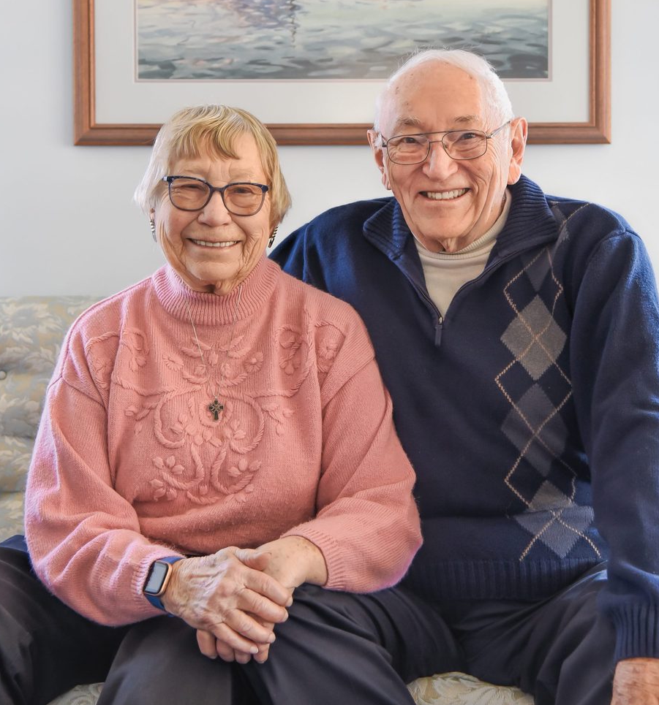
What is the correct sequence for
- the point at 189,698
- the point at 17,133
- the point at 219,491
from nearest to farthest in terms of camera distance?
the point at 189,698 < the point at 219,491 < the point at 17,133

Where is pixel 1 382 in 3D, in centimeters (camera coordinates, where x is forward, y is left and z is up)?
(200, 74, -7)

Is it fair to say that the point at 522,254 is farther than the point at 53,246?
No

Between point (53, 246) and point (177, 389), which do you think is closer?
point (177, 389)

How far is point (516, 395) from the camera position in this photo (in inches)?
61.1

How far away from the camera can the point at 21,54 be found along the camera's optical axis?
2.21 metres

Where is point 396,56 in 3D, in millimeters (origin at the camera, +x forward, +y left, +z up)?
(2196, -165, 734)

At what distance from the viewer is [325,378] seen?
1.55m

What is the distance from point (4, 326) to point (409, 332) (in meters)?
0.97

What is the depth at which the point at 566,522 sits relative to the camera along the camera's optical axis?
151cm

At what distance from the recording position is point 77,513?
1.45 meters

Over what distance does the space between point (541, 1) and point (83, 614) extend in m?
1.76

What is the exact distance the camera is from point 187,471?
58.4 inches

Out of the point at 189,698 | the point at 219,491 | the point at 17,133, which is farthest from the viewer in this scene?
the point at 17,133

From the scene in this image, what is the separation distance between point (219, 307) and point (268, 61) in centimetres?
90

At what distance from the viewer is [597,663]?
47.2 inches

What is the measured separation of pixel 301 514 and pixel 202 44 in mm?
1268

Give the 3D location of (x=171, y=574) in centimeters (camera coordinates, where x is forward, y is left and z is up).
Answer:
(130, 23, -33)

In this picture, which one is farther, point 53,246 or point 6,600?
point 53,246

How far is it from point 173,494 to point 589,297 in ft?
2.52

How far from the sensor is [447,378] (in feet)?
5.19

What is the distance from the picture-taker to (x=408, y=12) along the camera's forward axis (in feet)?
7.18

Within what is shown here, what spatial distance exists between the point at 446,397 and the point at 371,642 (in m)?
0.47
